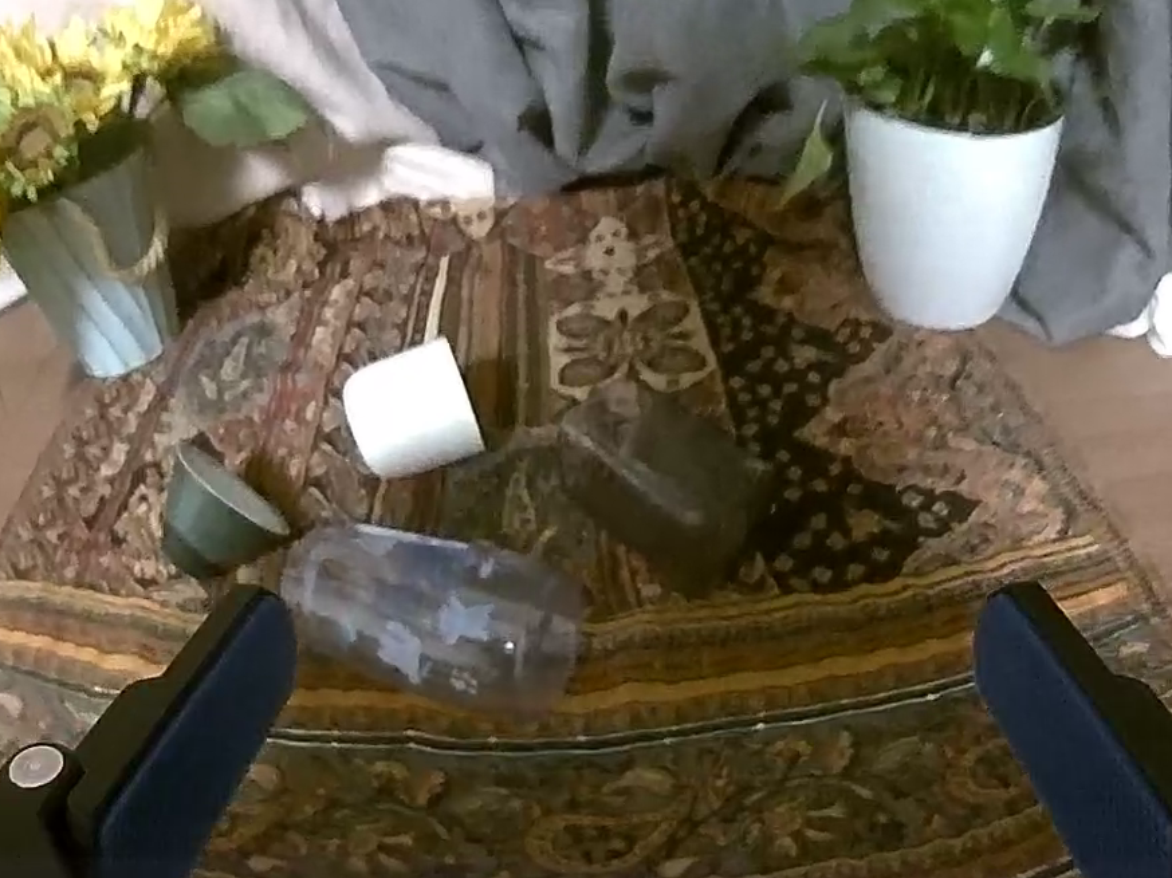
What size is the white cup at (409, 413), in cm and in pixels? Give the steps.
True size: about 6.4 cm
Edge pixels: (389, 357), (429, 470)
Size in pixels = sqrt((429 - 389)^2 + (470 - 357)^2) = 120 px
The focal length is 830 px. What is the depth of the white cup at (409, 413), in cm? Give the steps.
Depth = focal length * true size / size in pixels = 830 * 6.4 / 120 = 44.3 cm
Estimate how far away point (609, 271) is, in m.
0.610
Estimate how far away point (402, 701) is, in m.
0.336
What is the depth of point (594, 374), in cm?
51.6
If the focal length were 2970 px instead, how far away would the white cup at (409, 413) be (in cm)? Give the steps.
Depth = focal length * true size / size in pixels = 2970 * 6.4 / 120 = 158.4 cm
